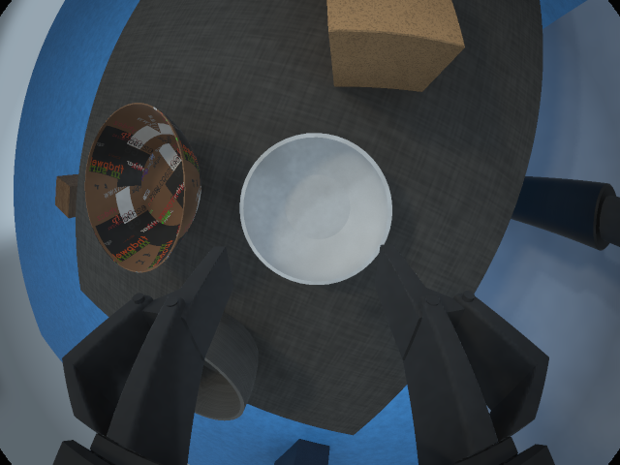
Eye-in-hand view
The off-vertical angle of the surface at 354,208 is 68 deg.
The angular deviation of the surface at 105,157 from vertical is 20 deg.
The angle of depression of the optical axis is 75 deg.
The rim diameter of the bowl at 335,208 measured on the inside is 0.10 m.
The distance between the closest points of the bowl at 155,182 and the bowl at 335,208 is 0.03 m.
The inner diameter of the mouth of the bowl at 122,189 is 0.14 m.
